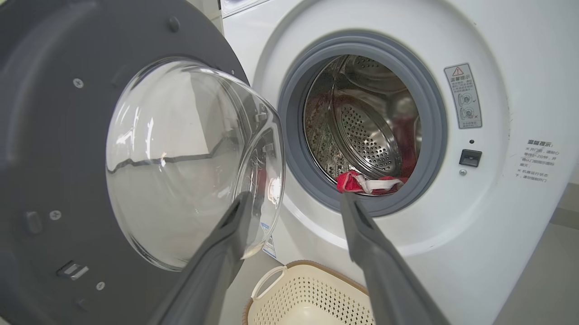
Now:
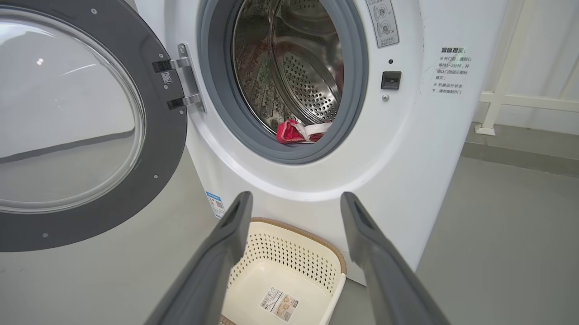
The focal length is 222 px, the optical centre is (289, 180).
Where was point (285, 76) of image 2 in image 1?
[341, 124]
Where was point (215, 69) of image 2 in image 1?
[289, 124]
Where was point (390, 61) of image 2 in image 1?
[471, 141]
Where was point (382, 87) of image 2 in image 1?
[461, 163]
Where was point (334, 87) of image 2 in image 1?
[390, 138]
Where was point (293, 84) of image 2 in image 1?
[348, 132]
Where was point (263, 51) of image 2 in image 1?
[324, 102]
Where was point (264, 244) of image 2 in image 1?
[311, 288]
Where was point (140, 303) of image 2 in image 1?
out of view
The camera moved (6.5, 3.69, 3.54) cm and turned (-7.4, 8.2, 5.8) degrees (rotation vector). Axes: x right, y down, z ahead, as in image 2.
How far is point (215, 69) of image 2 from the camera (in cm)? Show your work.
Match in image 1: (289, 124)
Lens distortion: small
Corrected for the turn = (289, 124) rotated by (7.4, -8.2, -5.8) degrees = (249, 93)
Disparity in x = 249 - 215 = 34 px
Pixels from centre = 249 - 289 = -40 px
Depth = (focal length * move right - pixels from centre * move ahead) / disparity = (222 * 6.5 - (-40) * 3.54) / 34 = (1443 - (-141.6)) / 34 = 1584.6 / 34 = 46.6 cm
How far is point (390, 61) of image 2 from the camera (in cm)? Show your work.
Match in image 1: (471, 141)
Lens distortion: small
Corrected for the turn = (471, 141) rotated by (7.4, -8.2, -5.8) degrees = (423, 100)
Disparity in y = 100 - 61 = 39 px
Pixels from centre = 100 - 180 = -80 px
Depth = (focal length * move down - pixels from centre * move ahead) / disparity = (222 * 3.69 - (-80) * 3.54) / 39 = (819.18 - (-283.2)) / 39 = 1102.38 / 39 = 28.3 cm
